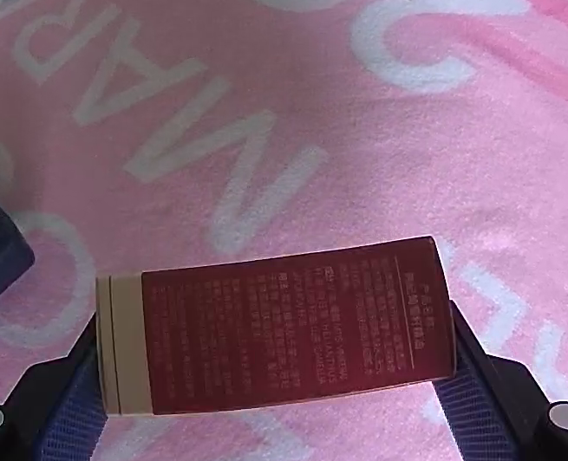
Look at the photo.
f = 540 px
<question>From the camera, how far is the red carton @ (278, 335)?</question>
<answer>3.8 in</answer>
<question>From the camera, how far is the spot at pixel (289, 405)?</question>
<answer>5.9 in</answer>
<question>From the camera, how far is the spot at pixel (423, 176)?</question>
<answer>6.5 in</answer>
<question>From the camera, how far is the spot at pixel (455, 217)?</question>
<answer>6.4 in</answer>
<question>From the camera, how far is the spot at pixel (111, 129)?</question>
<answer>7.1 in</answer>
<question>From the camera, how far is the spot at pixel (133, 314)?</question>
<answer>3.9 in</answer>
